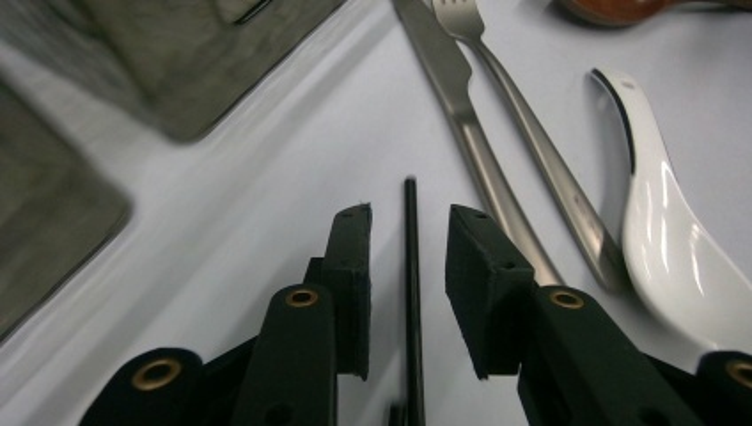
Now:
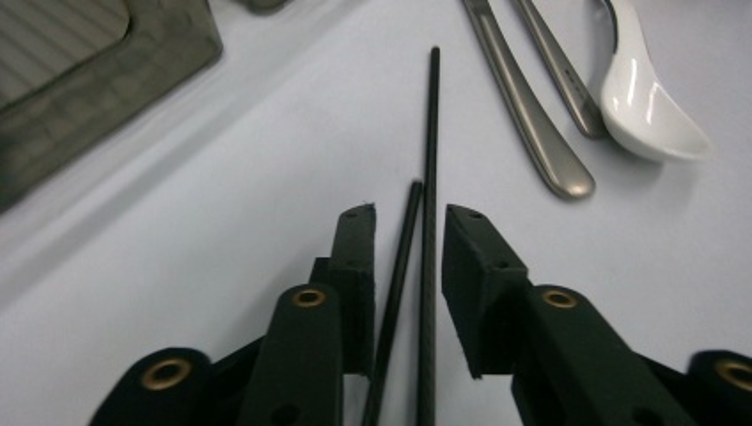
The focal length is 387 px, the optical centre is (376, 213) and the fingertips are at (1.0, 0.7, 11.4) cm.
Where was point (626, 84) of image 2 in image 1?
[656, 227]
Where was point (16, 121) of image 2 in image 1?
out of view
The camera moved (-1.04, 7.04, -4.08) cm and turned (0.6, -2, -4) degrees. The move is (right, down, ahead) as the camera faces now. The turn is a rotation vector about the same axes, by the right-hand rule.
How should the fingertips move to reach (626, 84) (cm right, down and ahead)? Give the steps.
Same point in image 1: (656, 227)
Lens distortion: small
Without the rotation = (656, 227) rotated by (-0.6, 2, 4) degrees = (675, 252)
Shift in y = 252 - 84 = 168 px
Pixels from centre = 252 - 213 = 39 px
Depth = (focal length * move down - pixels from centre * move ahead) / shift = (387 * 7.04 - 39 * (-4.08)) / 168 = (2724.48 - (-159.12)) / 168 = 2883.6 / 168 = 17.2 cm
Right of the camera: about 11.3 cm
Down from the camera: about -5.8 cm
From the fingertips = (right, down, depth) - fingertips = (11.3, -5.8, 17.2) - (1.0, 0.7, 11.4) = (10.3, -6.5, 5.8) cm
Between the fingers? no
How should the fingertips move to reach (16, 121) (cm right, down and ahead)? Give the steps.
Same point in image 1: out of view, so can't triangulate
Depth by eye: about 12.5 cm
Right of the camera: about -11.8 cm
Down from the camera: about -3.0 cm
From the fingertips = (right, down, depth) - fingertips = (-11.8, -3.0, 12.5) - (1.0, 0.7, 11.4) = (-12.8, -3.7, 1.1) cm
Between the fingers? no
